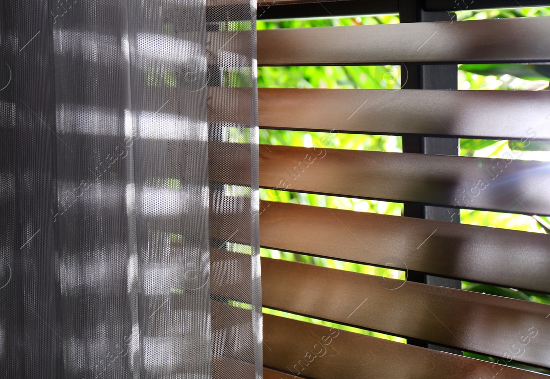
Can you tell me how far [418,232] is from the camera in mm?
974

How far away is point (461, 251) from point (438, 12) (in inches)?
19.0

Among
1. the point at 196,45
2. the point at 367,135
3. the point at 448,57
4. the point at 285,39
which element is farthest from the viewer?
the point at 367,135

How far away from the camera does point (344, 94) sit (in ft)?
3.45

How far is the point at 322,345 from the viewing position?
1114mm

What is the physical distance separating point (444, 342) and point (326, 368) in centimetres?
28

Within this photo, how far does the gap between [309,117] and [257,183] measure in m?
0.38

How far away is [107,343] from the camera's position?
876 millimetres

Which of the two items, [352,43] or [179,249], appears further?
[352,43]

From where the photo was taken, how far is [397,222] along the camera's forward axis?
1002 millimetres

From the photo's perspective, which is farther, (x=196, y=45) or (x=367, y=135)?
(x=367, y=135)

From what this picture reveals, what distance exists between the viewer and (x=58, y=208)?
0.91 metres

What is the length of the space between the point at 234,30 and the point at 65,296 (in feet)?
1.75

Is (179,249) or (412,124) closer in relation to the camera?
(179,249)

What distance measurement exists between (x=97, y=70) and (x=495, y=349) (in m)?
0.81

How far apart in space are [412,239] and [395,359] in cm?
24

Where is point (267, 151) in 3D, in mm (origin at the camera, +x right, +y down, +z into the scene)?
(-17, -86, 1176)

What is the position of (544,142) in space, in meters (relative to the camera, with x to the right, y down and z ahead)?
(0.50, -0.09, 0.94)

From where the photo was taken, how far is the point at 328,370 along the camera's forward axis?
1100mm

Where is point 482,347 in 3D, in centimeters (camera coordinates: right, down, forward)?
(36, 27, 89)

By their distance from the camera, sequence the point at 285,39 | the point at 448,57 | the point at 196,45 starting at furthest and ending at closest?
the point at 285,39
the point at 448,57
the point at 196,45

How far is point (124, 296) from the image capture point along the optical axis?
2.82 ft

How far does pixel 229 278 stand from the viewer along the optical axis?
781 mm
